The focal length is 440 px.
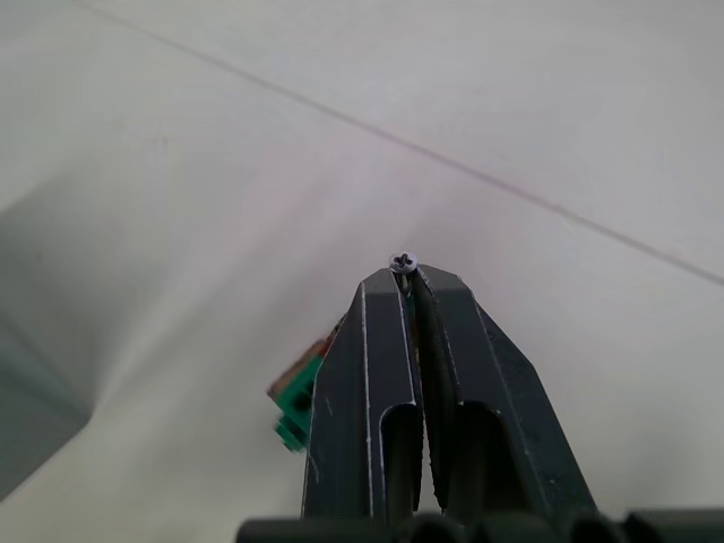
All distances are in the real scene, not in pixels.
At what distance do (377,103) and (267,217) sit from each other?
0.09 m

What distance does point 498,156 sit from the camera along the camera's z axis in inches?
7.47

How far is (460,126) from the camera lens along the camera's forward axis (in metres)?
0.20

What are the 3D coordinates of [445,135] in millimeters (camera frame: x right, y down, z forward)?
(36, -59, 199)

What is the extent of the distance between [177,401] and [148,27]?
233 mm

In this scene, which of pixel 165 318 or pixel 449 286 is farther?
pixel 165 318

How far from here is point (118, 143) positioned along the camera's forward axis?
0.653 ft

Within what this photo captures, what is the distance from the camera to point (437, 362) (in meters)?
0.07

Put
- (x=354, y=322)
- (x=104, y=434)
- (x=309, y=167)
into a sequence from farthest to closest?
(x=309, y=167) > (x=104, y=434) > (x=354, y=322)

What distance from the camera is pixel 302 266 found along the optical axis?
6.17 inches

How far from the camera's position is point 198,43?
0.816 feet

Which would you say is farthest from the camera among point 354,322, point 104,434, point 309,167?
point 309,167

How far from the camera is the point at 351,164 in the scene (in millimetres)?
190

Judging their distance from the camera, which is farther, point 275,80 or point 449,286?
point 275,80

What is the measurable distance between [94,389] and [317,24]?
225mm

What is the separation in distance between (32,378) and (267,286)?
7.4 cm

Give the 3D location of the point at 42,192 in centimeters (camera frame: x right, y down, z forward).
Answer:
(-13.0, -3.1, 18.0)

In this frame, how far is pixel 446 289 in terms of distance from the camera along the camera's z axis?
0.08m

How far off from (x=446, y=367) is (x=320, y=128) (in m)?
0.16

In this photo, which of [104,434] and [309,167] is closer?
[104,434]

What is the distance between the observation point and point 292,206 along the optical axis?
0.575ft

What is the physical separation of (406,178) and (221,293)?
8.6cm

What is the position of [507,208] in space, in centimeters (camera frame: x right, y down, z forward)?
(5.5, -2.3, 17.2)
